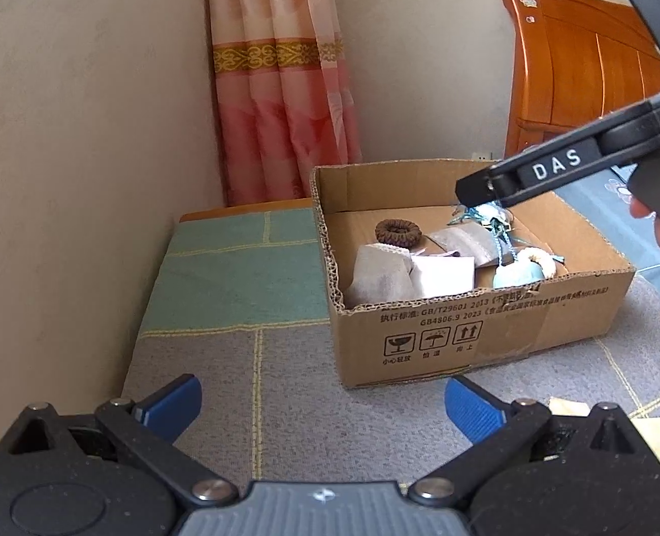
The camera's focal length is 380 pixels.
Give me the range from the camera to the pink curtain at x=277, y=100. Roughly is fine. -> 76 cm
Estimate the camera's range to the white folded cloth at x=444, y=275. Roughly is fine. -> 31 cm
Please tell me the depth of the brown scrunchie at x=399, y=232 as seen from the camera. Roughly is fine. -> 38 cm
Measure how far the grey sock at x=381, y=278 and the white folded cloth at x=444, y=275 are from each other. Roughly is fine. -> 6 cm
